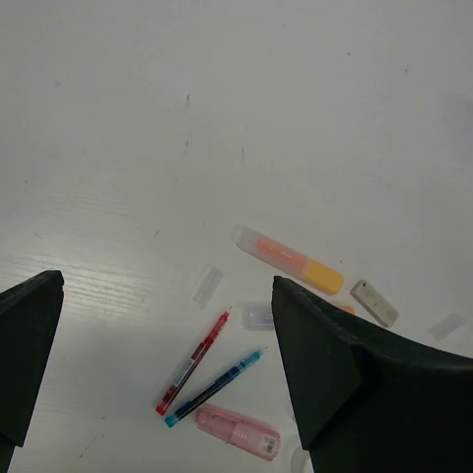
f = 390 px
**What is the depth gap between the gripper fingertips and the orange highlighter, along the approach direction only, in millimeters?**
Around 155mm forward.

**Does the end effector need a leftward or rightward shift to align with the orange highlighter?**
Right, judging by the image.

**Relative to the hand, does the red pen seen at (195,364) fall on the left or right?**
From what I can see, right.

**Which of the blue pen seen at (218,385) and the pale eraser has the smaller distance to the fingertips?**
Closest is the blue pen.

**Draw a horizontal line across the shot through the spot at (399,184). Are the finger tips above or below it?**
The finger tips appear below the spot at (399,184) in the shot.

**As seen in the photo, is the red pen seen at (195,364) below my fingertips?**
Yes.

